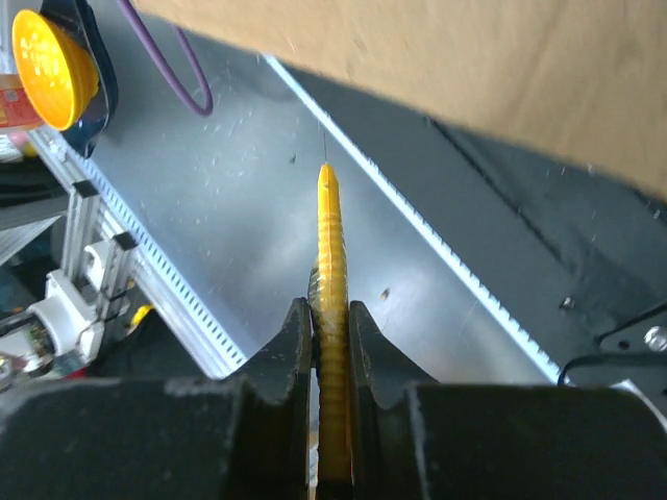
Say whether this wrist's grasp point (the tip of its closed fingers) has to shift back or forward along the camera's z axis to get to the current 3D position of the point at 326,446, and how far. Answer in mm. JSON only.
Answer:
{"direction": "back", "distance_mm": 51}

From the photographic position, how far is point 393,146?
319 mm

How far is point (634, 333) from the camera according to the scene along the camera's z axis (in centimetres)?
26.7

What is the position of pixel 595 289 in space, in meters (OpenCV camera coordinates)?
(0.174, 0.023, 0.273)

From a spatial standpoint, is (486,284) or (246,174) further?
(246,174)

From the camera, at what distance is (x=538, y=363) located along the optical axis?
317 mm

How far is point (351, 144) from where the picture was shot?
0.340 m

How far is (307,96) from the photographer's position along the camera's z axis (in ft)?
1.140

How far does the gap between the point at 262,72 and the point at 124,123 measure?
0.255 meters

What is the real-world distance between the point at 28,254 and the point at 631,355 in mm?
2885

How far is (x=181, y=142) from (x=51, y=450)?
0.484 m

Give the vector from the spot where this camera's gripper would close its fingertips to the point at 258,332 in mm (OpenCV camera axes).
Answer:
(-98, 80, 369)

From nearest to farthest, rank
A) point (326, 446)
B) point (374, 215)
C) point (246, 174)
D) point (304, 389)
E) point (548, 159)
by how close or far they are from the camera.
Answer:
point (304, 389) → point (326, 446) → point (548, 159) → point (374, 215) → point (246, 174)

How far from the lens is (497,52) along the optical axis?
0.101m

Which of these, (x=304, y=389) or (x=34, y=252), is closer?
(x=304, y=389)

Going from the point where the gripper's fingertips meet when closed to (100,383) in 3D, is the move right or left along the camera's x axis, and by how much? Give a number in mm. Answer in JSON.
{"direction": "left", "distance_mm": 18}

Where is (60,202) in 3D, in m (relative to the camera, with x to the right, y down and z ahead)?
(-1.473, -0.276, 2.150)

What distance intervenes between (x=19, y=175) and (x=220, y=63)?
227.6 centimetres

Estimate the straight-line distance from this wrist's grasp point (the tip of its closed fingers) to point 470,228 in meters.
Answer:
0.192

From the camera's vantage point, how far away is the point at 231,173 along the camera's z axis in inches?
17.16

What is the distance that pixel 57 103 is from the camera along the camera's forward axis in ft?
1.610

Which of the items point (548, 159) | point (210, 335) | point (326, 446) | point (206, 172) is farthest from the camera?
point (210, 335)

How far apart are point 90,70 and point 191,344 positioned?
397 mm

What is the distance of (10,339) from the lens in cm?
72.2

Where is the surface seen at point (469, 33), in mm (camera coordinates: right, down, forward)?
(34, -57, 104)

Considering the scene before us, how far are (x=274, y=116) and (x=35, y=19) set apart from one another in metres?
0.304

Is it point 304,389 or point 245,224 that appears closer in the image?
point 304,389
